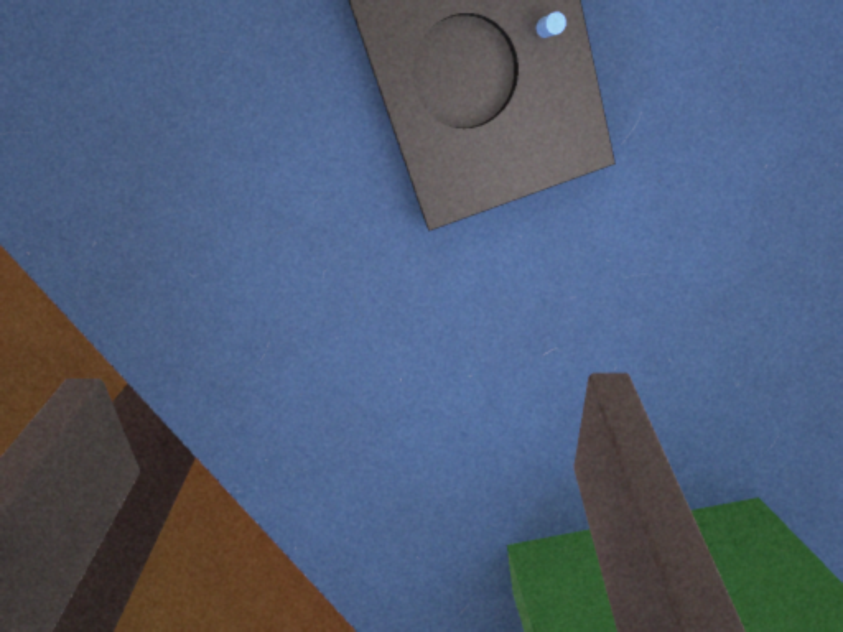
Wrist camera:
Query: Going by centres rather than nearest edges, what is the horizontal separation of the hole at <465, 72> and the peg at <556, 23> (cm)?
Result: 3.1
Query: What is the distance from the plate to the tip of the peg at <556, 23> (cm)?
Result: 1.2
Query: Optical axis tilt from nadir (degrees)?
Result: 21
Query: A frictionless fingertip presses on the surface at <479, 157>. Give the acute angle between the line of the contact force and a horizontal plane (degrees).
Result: 90
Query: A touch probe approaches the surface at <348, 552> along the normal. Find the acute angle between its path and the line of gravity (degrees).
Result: 0
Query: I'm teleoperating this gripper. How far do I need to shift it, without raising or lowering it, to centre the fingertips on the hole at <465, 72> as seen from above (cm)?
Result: 6.5
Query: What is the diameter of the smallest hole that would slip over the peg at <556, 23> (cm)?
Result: 0.7
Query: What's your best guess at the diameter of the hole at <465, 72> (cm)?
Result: 3.8
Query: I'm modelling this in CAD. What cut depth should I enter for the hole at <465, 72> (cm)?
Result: 0.7
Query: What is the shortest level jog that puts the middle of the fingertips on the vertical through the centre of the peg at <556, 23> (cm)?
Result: 9.5
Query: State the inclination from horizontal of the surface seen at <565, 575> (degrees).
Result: 90
